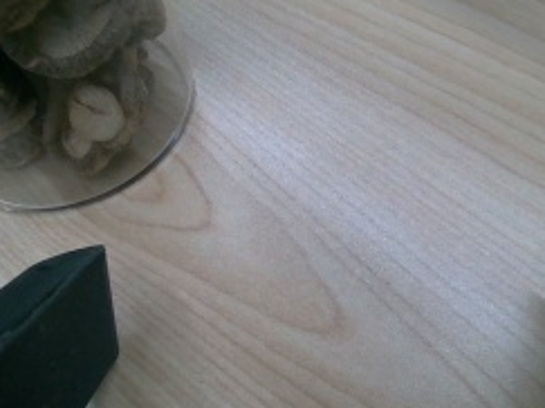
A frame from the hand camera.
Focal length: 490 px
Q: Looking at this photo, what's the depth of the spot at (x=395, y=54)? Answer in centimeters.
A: 7.7
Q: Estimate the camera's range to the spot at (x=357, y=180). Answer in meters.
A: 0.066
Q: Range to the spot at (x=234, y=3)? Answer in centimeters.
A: 8.5
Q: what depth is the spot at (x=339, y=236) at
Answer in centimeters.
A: 6.2
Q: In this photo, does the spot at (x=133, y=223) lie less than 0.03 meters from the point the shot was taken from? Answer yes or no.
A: no
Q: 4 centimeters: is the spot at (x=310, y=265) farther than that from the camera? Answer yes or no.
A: yes
